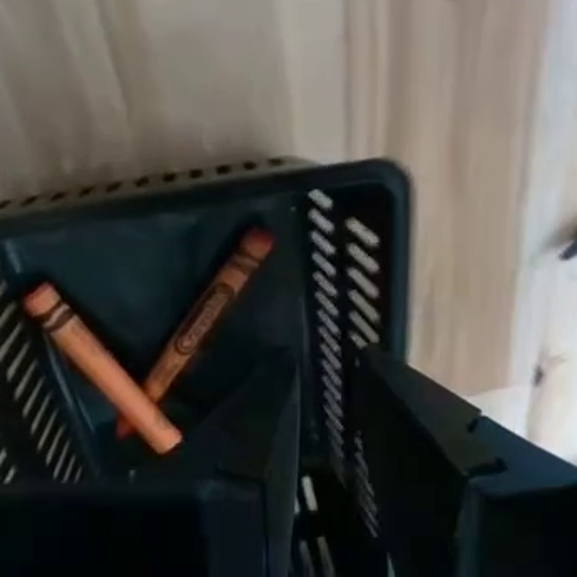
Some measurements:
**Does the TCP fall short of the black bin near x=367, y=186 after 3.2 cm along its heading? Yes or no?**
No.

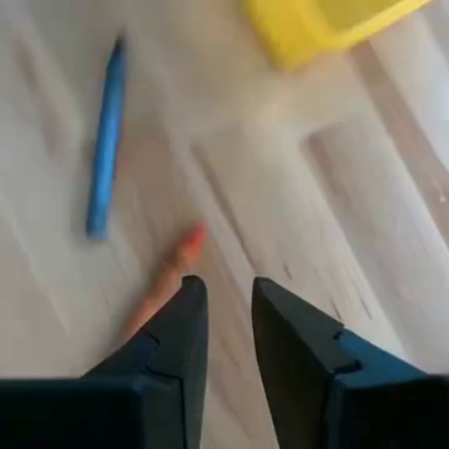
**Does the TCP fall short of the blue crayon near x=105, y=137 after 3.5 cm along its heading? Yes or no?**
Yes.

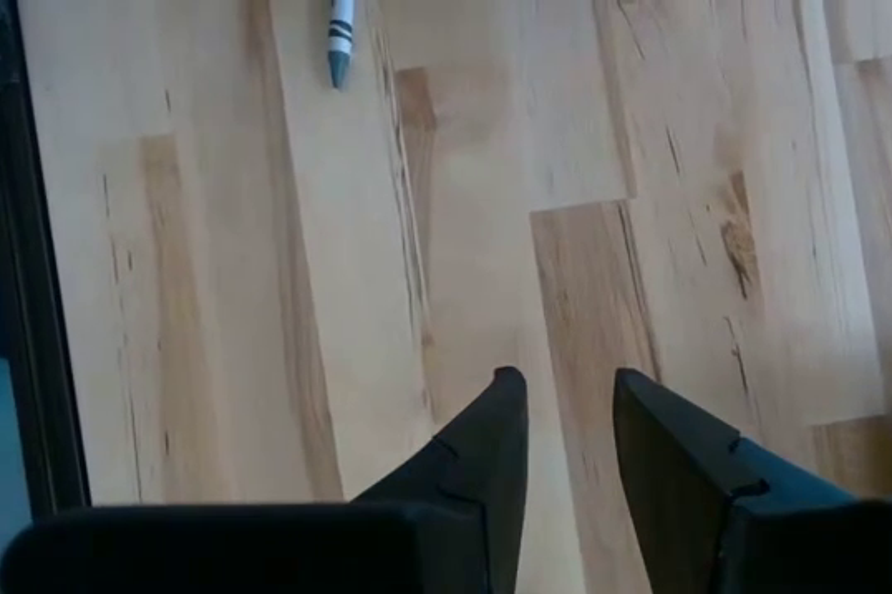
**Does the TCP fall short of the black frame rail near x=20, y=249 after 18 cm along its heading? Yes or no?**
No.

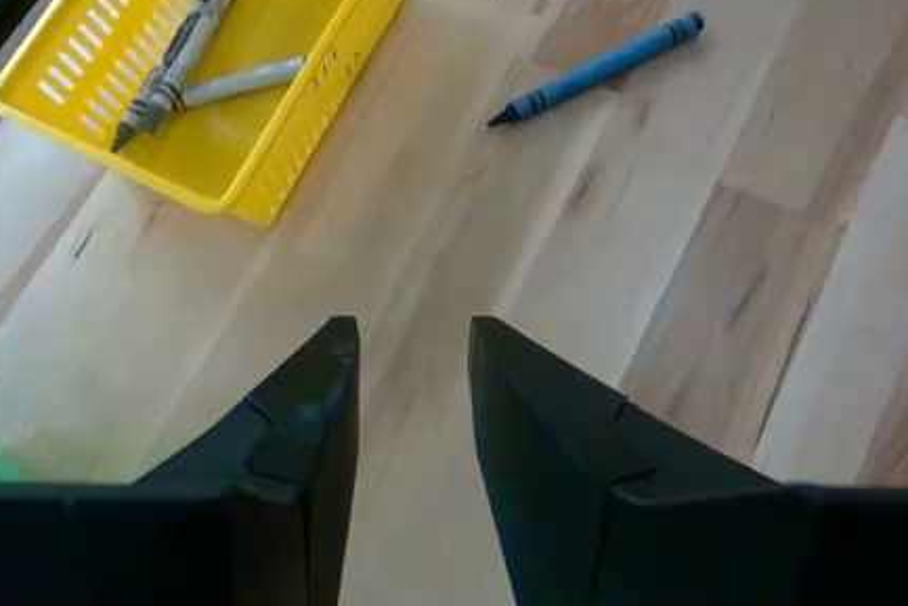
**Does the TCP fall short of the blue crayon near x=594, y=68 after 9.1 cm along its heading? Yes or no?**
Yes.

